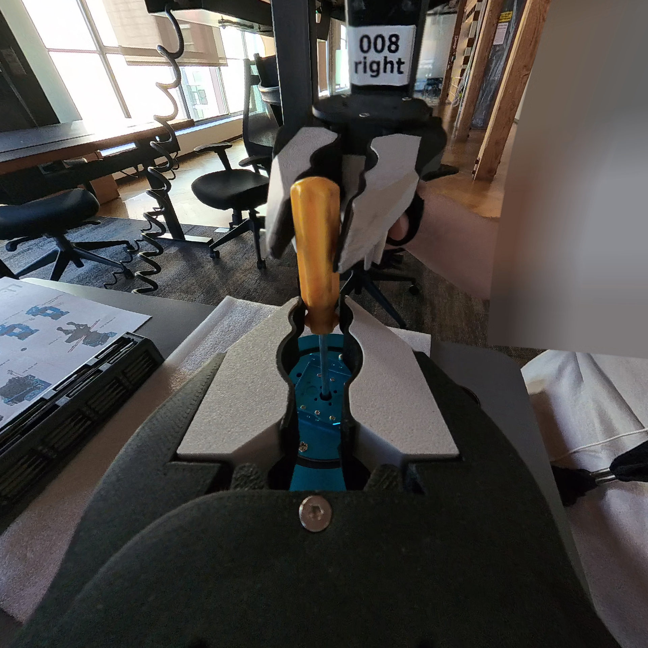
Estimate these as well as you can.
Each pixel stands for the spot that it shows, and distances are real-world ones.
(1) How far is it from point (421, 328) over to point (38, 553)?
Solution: Roughly 1349 mm in a straight line.
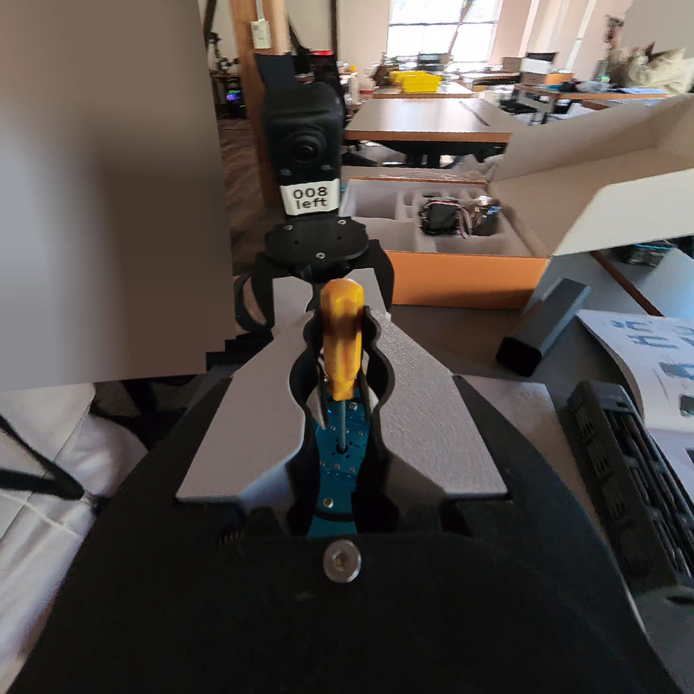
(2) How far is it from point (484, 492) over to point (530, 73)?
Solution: Roughly 4058 mm in a straight line.
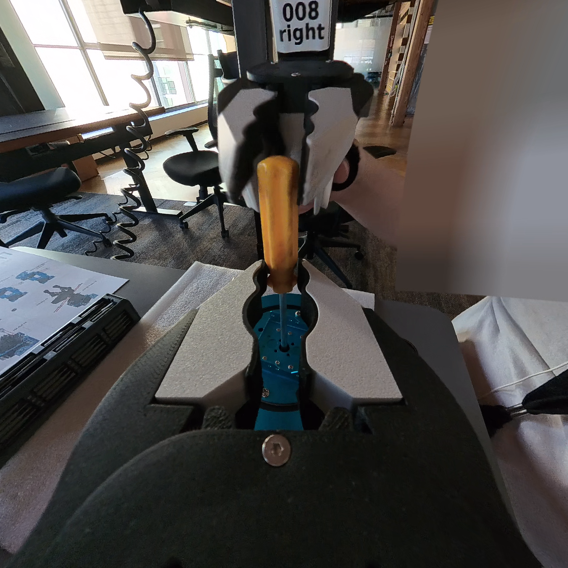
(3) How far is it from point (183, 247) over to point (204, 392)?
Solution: Roughly 1804 mm in a straight line.
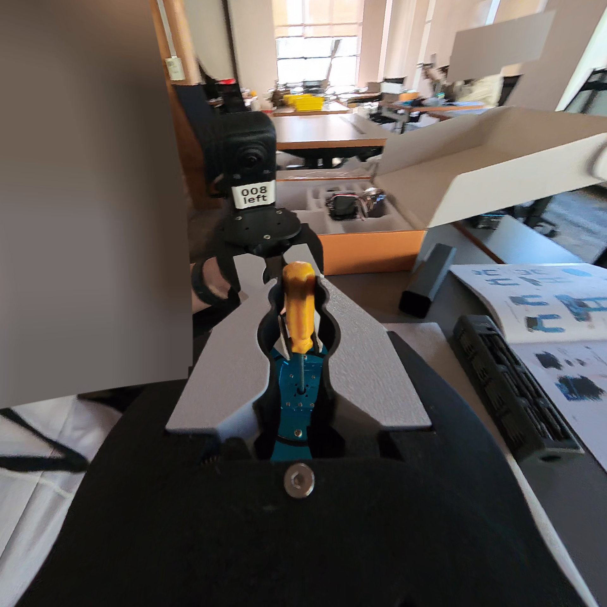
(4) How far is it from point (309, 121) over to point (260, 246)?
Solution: Roughly 2125 mm in a straight line.
